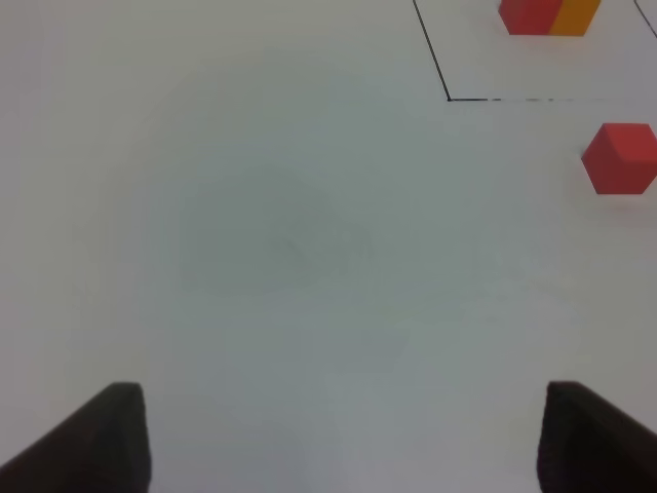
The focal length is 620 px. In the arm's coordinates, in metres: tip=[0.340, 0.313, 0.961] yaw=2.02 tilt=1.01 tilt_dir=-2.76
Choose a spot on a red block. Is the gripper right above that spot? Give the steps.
Red block: at (621, 158)
Going straight down, the gripper lands: below the image
Gap right in the image ≈ 0.233 m
Gap up in the image ≈ 0.273 m
Image right, in the arm's axes = (cos(yaw), sin(yaw)) = (cos(2.02), sin(2.02)) = (-0.434, 0.901)
Image up, in the arm's axes = (-sin(yaw), cos(yaw)) = (-0.901, -0.434)
Move = gap right × image right + gap up × image up = 0.233 × (-0.434, 0.901) + 0.273 × (-0.901, -0.434) = (-0.347, 0.091) m
New position = tip + move = (0.340, 0.313) + (-0.347, 0.091) = (-0.007, 0.404) m
Distance to move = √((-0.347)² + 0.091²) = 0.359 m
Lined up (within 0.02 m)? 0.359 ≥ 0.02, so no
